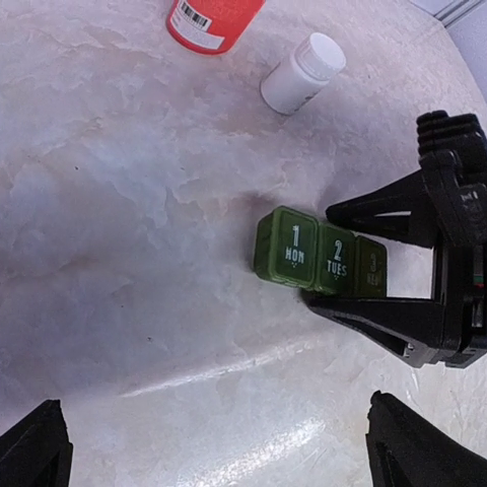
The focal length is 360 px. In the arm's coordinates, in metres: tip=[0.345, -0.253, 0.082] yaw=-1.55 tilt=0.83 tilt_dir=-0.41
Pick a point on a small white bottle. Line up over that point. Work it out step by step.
Small white bottle: at (307, 70)
Spot straight below the gripper: (151, 391)
Error right in the picture ~ 0.077 m
Error up in the picture ~ 0.178 m
Picture right, in the arm's axes = (cos(yaw), sin(yaw)) = (cos(-1.55), sin(-1.55)) = (0.021, -1.000)
Picture up, in the arm's axes = (-sin(yaw), cos(yaw)) = (1.000, 0.021)
Move = error right * picture right + error up * picture up = 0.077 * (0.021, -1.000) + 0.178 * (1.000, 0.021) = (0.180, -0.073) m
New position = tip + move = (0.345, -0.253) + (0.180, -0.073) = (0.525, -0.326) m
Distance to move = sqrt(0.180**2 + (-0.073)**2) = 0.194 m
Lined up already (within 0.02 m)? 0.194 >= 0.02, so no
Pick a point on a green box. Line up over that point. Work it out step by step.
Green box: at (287, 233)
Spot straight below the gripper: (151, 391)
Error right in the picture ~ 0.067 m
Error up in the picture ~ 0.081 m
Picture right, in the arm's axes = (cos(yaw), sin(yaw)) = (cos(-1.55), sin(-1.55)) = (0.021, -1.000)
Picture up, in the arm's axes = (-sin(yaw), cos(yaw)) = (1.000, 0.021)
Move = error right * picture right + error up * picture up = 0.067 * (0.021, -1.000) + 0.081 * (1.000, 0.021) = (0.082, -0.065) m
New position = tip + move = (0.345, -0.253) + (0.082, -0.065) = (0.427, -0.318) m
Distance to move = sqrt(0.082**2 + (-0.065)**2) = 0.105 m
Lined up already (within 0.02 m)? 0.105 >= 0.02, so no
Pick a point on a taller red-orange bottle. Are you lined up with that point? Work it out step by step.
Taller red-orange bottle: at (208, 25)
Spot straight below the gripper: (151, 391)
Error right in the picture ~ 0.017 m
Error up in the picture ~ 0.208 m
Picture right, in the arm's axes = (cos(yaw), sin(yaw)) = (cos(-1.55), sin(-1.55)) = (0.021, -1.000)
Picture up, in the arm's axes = (-sin(yaw), cos(yaw)) = (1.000, 0.021)
Move = error right * picture right + error up * picture up = 0.017 * (0.021, -1.000) + 0.208 * (1.000, 0.021) = (0.208, -0.013) m
New position = tip + move = (0.345, -0.253) + (0.208, -0.013) = (0.553, -0.266) m
Distance to move = sqrt(0.208**2 + (-0.013)**2) = 0.208 m
Lined up (within 0.02 m)? 0.208 >= 0.02, so no
